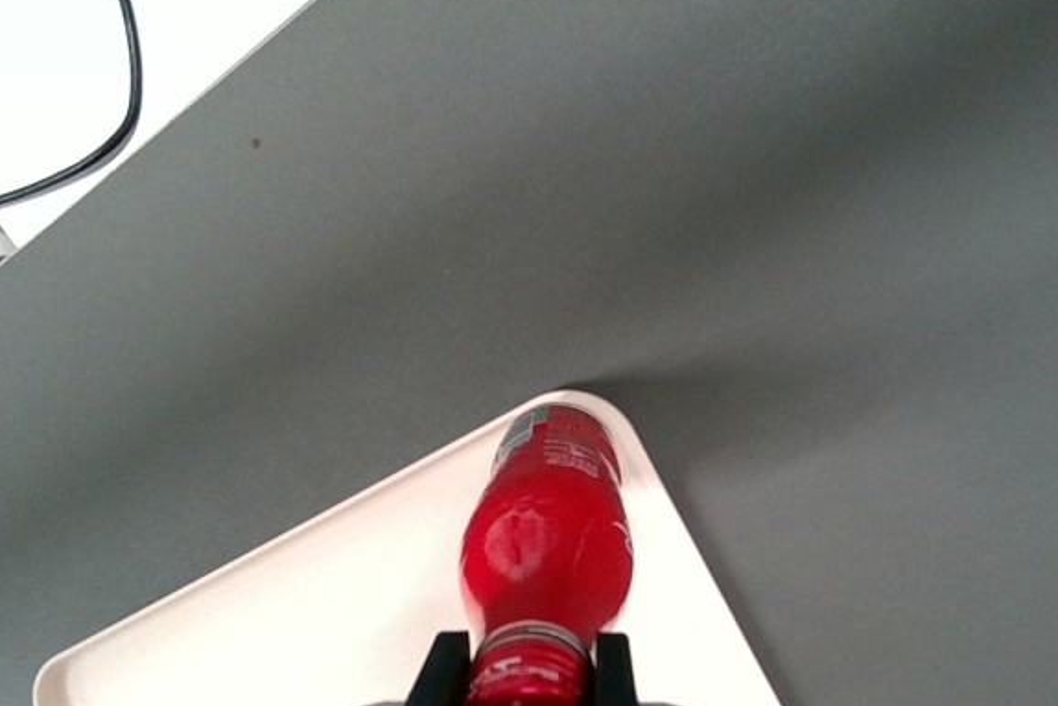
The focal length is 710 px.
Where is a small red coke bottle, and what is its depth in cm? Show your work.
Position in the image: (550, 529)
Endpoints: (465, 600), (625, 600)
Apparent size = 625 - 465 = 160 px
Physical size ~ 4.1 cm
Distance from the camera = focal length * physical size / apparent size = 710 * 4.1 / 160 = 18.2 cm
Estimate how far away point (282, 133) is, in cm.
33.1
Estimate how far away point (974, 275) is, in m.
0.307
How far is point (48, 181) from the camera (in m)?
0.357
